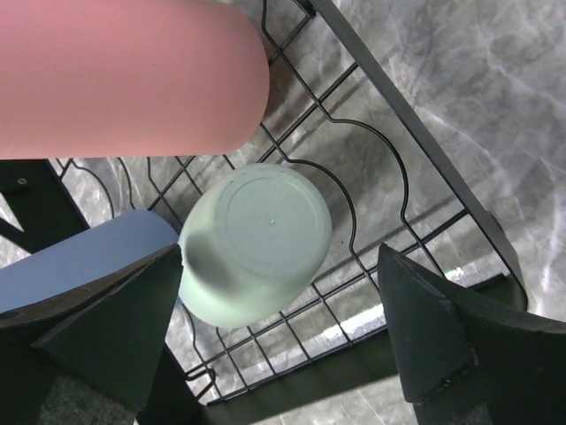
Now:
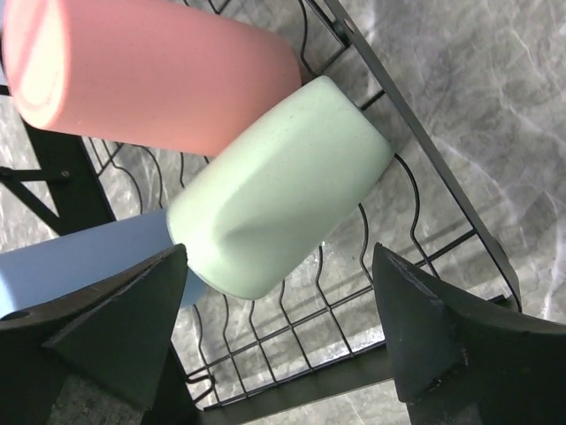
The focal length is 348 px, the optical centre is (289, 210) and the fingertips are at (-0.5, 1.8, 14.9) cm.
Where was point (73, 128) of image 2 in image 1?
[3, 154]
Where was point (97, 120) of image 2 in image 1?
[32, 142]
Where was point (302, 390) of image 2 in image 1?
[305, 384]
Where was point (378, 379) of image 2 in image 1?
[383, 374]
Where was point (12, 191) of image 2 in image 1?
out of view
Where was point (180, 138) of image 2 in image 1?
[134, 142]
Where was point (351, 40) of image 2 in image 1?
[316, 7]
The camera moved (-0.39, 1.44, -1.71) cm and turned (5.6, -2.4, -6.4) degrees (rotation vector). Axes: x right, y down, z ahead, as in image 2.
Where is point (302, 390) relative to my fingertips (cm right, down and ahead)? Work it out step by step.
Match in image 1: (305, 384)
Lens distortion: small
Without the rotation = (305, 384) rotated by (-5.6, 2.4, 6.4) degrees = (298, 431)
Disparity in y = 431 − 390 = 41 px
Pixels from centre = 431 − 210 = 221 px
Depth = (focal length × move down − pixels from centre × move ahead) ÷ disparity = (348 × 1.44 − 221 × (-1.71)) ÷ 41 = (501.12 − (-377.91)) ÷ 41 = 879.03 ÷ 41 = 21.4 cm
Right of the camera = (x − centre x) × depth ÷ focal length = (302 − 289) × 21.4 ÷ 348 = 0.8 cm
Down from the camera = (y − centre y) × depth ÷ focal length = (390 − 210) × 21.4 ÷ 348 = 11.1 cm
From the fingertips = (right, down, depth) − fingertips = (0.8, 11.1, 21.4) − (-0.5, 1.8, 14.9) = (1.3, 9.3, 6.5) cm
Would the fingertips close on that exact spot? no
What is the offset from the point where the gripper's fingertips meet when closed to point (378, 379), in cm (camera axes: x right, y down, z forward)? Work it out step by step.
Match in image 1: (383, 374)
Lens distortion: small
Without the rotation = (383, 374) rotated by (-5.6, 2.4, 6.4) degrees = (382, 431)
Disparity in y = 431 − 379 = 52 px
Pixels from centre = 431 − 210 = 221 px
Depth = (focal length × move down − pixels from centre × move ahead) ÷ disparity = (348 × 1.44 − 221 × (-1.71)) ÷ 52 = (501.12 − (-377.91)) ÷ 52 = 879.03 ÷ 52 = 16.9 cm
Right of the camera = (x − centre x) × depth ÷ focal length = (378 − 289) × 16.9 ÷ 348 = 4.3 cm
Down from the camera = (y − centre y) × depth ÷ focal length = (379 − 210) × 16.9 ÷ 348 = 8.2 cm
From the fingertips = (right, down, depth) − fingertips = (4.3, 8.2, 16.9) − (-0.5, 1.8, 14.9) = (4.8, 6.4, 2.0) cm
Would the fingertips close on that exact spot? no
